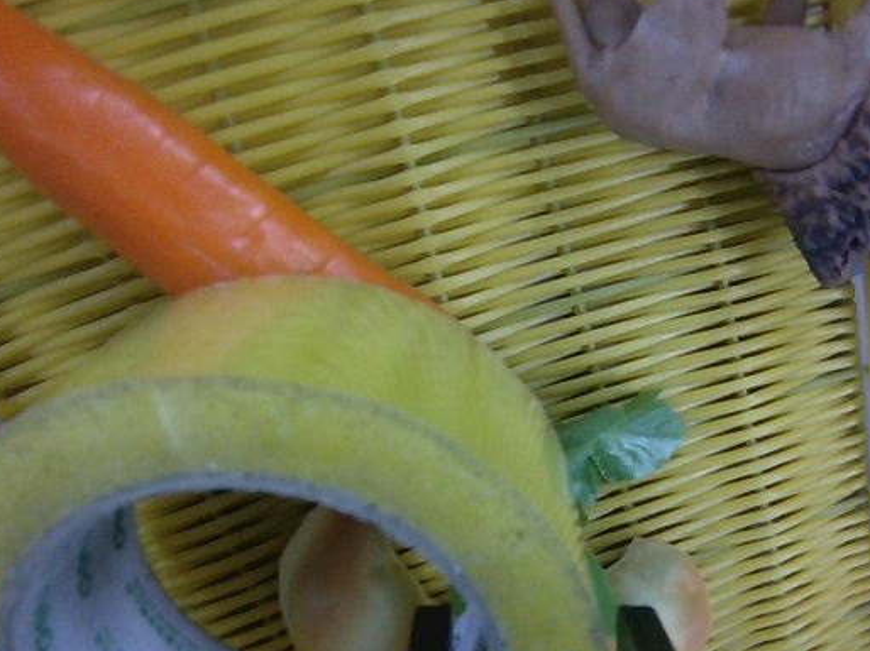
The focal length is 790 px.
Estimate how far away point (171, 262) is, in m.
0.150
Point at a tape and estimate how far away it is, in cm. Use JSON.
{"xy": [322, 371], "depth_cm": 11.3}
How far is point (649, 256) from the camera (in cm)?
20.4
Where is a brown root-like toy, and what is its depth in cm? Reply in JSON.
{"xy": [732, 65], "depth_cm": 16.2}
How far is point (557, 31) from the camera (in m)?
0.183
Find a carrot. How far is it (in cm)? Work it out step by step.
Location: (121, 168)
Opposite edges: (102, 236), (187, 122)
Size in pixels = sqrt((187 - 102)**2 + (236 - 122)**2) = 142 px
Actual size ~ 2.7 cm
Distance = focal length * actual size / size in pixels = 790 * 2.7 / 142 = 15.0 cm
